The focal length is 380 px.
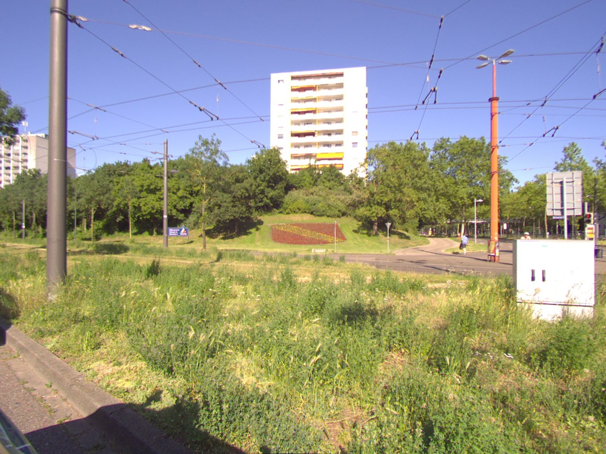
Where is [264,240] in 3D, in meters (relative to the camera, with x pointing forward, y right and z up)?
(45.65, -4.73, -1.59)

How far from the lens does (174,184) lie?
5423 cm

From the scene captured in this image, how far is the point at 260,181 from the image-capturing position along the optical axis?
178ft

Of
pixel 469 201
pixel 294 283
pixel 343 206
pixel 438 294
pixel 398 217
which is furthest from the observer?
pixel 469 201

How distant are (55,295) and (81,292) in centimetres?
48

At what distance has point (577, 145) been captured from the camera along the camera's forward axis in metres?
55.0

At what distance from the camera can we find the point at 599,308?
6.39m

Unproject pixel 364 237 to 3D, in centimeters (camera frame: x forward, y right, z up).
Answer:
(4731, 763, -123)

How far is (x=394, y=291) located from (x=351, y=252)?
94.1ft

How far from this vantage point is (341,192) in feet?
192

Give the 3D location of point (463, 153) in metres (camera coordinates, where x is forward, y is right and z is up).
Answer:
(71.95, 30.16, 13.54)

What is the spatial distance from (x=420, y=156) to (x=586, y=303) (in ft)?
238

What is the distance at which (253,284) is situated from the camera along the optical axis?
10.7m

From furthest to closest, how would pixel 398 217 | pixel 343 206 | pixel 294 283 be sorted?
pixel 343 206, pixel 398 217, pixel 294 283

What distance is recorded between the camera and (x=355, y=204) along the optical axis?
2125 inches

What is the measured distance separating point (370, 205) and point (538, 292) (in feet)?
130

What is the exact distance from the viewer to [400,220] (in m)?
48.4

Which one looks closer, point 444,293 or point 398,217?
point 444,293

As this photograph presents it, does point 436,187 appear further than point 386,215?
Yes

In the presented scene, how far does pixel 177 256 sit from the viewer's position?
68.8ft

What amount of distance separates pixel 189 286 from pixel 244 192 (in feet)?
119

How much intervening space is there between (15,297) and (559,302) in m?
9.48

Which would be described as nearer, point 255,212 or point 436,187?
point 255,212
